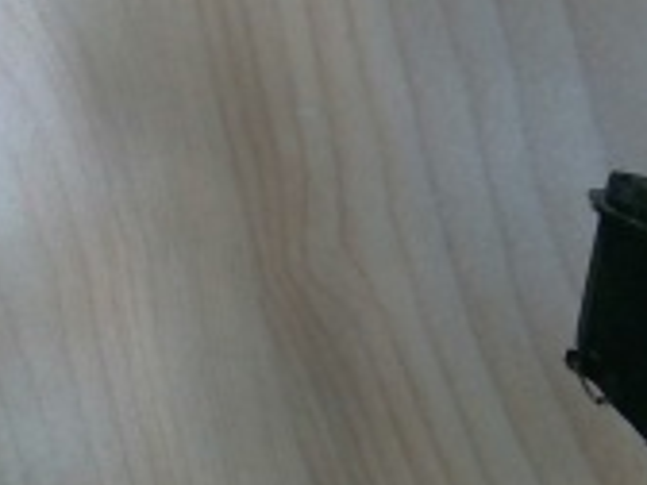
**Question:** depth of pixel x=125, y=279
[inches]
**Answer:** It's 6.4 in away.

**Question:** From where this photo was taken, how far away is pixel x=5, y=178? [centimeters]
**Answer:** 15.1 cm, roughly.

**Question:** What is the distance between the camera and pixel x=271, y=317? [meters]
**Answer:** Its depth is about 0.170 m.

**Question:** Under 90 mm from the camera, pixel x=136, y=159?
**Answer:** no

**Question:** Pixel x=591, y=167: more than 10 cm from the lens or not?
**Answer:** yes

